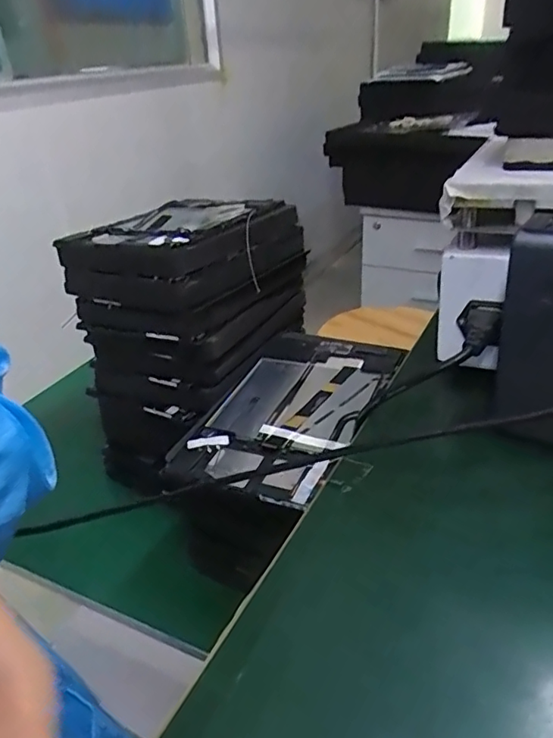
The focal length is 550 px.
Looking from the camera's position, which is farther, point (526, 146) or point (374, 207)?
point (374, 207)

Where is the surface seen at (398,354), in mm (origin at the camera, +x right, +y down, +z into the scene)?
(129, -15, 585)

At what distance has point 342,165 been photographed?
4.853ft

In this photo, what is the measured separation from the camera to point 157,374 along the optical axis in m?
0.57

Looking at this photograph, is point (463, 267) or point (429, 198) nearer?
point (463, 267)

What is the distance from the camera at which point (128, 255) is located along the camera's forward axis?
0.51 meters

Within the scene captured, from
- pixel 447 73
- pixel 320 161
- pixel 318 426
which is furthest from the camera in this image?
pixel 320 161

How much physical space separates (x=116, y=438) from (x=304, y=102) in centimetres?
122.9

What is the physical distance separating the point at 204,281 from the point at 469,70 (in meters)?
1.05

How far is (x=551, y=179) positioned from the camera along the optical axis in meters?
0.34

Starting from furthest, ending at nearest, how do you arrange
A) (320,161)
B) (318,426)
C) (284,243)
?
(320,161)
(284,243)
(318,426)

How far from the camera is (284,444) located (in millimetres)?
473

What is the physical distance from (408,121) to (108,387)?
107.1 centimetres

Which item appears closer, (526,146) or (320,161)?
(526,146)

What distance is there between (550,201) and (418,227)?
1.13 metres

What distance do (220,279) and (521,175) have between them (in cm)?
29.5

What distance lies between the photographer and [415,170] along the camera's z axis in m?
1.31

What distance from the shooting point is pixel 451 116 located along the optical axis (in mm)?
1288

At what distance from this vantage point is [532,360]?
1.083 ft

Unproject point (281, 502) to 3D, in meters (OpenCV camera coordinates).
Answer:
(0.004, 0.100, 0.415)

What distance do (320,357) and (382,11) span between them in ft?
6.75

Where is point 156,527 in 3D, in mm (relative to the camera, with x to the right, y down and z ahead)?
(-127, 168, 584)

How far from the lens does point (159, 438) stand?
1.960ft
